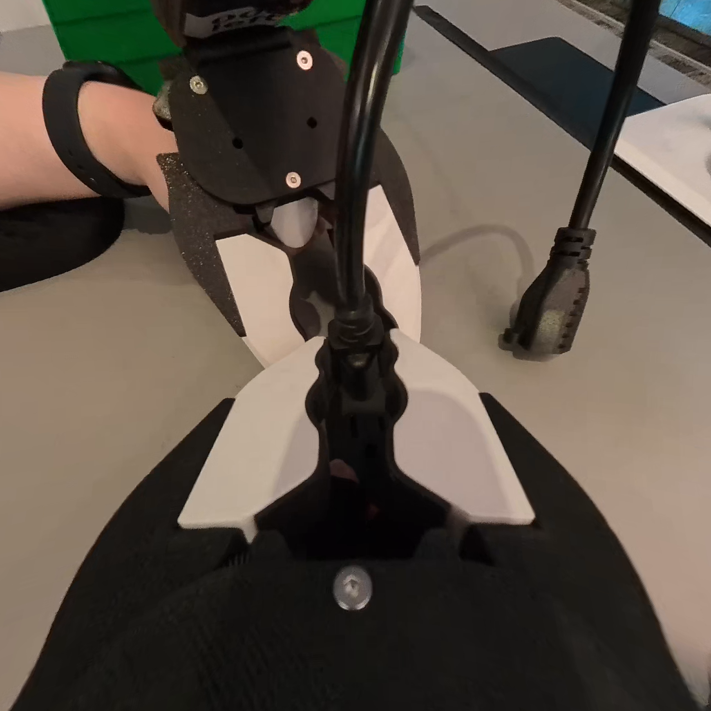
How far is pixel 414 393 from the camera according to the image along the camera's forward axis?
96mm

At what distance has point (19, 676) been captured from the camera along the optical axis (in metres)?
0.129

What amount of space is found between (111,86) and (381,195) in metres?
0.160

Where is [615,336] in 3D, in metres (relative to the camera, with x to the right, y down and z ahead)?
(0.158, -0.011, 0.198)

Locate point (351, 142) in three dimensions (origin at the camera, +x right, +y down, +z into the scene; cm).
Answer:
(-0.1, -4.7, 7.4)

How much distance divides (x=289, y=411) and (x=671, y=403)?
0.210 m

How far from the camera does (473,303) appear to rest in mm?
211

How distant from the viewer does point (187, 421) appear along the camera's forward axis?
0.176m

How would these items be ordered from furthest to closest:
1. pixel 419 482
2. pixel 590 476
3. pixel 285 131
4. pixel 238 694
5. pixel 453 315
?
pixel 453 315, pixel 590 476, pixel 285 131, pixel 419 482, pixel 238 694

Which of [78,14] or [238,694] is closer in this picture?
[238,694]

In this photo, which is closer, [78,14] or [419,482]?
[419,482]

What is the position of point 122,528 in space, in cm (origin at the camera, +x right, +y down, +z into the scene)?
(-4.4, 3.3, 6.2)

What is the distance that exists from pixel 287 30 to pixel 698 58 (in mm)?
3148

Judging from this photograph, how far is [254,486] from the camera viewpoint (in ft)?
0.228

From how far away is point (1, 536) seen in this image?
0.498ft

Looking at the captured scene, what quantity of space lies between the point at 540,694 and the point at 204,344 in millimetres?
201

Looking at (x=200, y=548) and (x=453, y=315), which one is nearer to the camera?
(x=200, y=548)

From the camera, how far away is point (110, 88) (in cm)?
17.5

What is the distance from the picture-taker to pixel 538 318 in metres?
0.167

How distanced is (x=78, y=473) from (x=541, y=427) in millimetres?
238

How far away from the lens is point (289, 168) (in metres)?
0.133

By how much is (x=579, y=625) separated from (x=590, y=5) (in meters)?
3.701

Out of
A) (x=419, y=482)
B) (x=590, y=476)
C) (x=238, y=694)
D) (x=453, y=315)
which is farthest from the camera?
(x=453, y=315)
